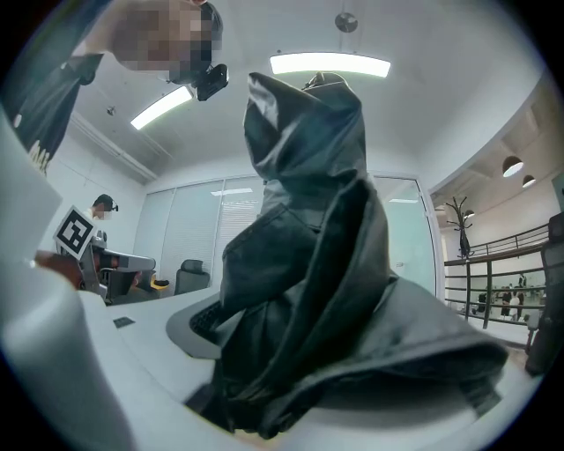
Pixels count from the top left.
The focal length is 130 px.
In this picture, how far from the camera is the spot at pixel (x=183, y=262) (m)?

Somewhere near 1.470 m.

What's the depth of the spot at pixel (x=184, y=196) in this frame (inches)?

About 74.9 in from the camera.

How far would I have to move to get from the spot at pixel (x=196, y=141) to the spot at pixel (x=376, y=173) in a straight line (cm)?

Straight line: 331.1 cm.

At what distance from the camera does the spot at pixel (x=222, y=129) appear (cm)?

I'd estimate 208.1 cm.

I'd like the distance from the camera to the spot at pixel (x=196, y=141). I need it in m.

Somewhere near 2.198 m.

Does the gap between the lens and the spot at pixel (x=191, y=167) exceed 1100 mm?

yep

